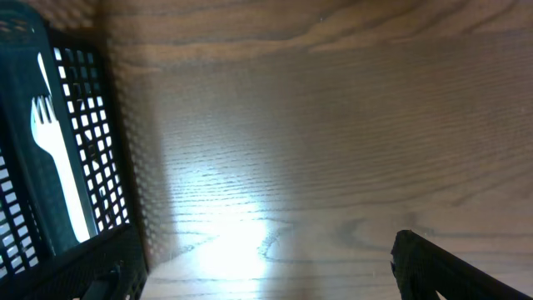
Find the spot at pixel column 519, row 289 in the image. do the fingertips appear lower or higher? higher
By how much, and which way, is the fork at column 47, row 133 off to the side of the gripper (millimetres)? left: 208mm
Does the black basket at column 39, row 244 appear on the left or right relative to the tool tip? left
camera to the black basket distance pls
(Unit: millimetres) about 282mm
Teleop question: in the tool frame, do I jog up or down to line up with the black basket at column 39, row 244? down
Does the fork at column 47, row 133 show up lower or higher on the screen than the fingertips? higher
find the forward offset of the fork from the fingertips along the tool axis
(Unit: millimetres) about 164mm
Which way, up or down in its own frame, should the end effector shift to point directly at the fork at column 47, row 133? down
